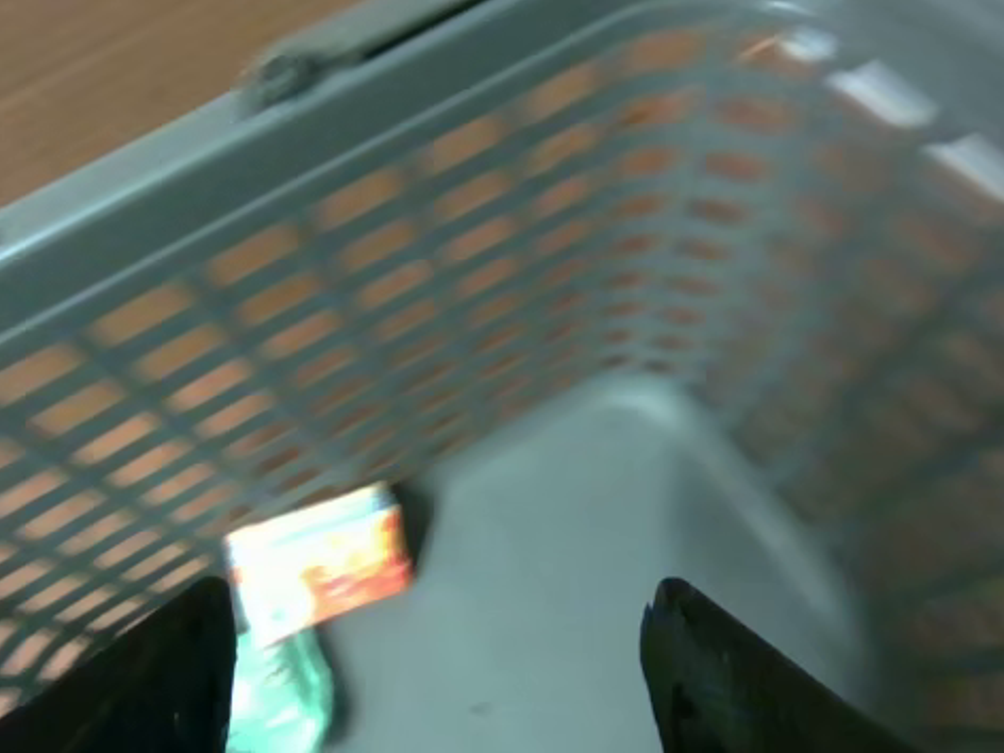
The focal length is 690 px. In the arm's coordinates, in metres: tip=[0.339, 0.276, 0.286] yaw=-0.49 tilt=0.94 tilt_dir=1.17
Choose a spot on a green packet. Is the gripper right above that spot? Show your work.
Green packet: pixel (286, 685)
Where the gripper would land: (495, 697)
Gap right in the picture ≈ -0.094 m
Gap up in the picture ≈ 0.003 m
Picture right, in the arm's axes = (cos(yaw), sin(yaw)) = (cos(-0.49), sin(-0.49)) = (0.882, -0.471)
Picture up, in the arm's axes = (-sin(yaw), cos(yaw)) = (0.471, 0.882)
Move = gap right × picture right + gap up × picture up = -0.094 × (0.882, -0.471) + 0.003 × (0.471, 0.882) = (-0.081, 0.047) m
Target = tip + move = (0.339, 0.276) + (-0.081, 0.047) = (0.258, 0.323) m
Length of the move = √((-0.081)² + 0.047²) = 0.094 m
Lined up (within 0.02 m)? 0.094 ≥ 0.02, so no
